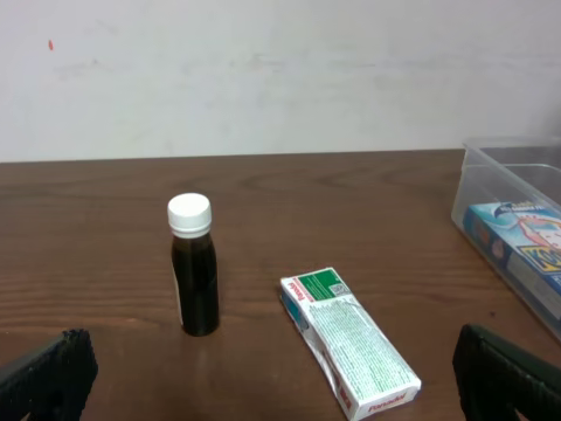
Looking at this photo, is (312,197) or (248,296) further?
(312,197)

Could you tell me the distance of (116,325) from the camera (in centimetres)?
30.9

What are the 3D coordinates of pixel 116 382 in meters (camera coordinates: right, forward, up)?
(-0.117, 0.264, -0.123)

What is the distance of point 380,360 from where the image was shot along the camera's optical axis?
0.843 feet

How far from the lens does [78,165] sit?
56.5 cm

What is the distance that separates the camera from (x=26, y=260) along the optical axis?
375 millimetres

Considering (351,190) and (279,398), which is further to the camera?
(351,190)

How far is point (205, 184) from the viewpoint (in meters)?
0.526

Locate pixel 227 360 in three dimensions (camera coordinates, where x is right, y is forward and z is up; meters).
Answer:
(-0.040, 0.285, -0.114)

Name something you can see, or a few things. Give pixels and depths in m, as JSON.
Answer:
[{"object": "small dark bottle", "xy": [195, 275], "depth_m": 0.270}]

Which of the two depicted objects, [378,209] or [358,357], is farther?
[378,209]

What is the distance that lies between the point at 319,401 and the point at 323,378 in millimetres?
19

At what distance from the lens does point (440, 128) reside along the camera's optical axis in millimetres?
640

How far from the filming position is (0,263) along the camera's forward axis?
368mm

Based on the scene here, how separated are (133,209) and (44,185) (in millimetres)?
157

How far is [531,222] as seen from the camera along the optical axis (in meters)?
0.339

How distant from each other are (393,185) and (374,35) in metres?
0.217

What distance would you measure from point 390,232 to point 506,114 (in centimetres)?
37.1
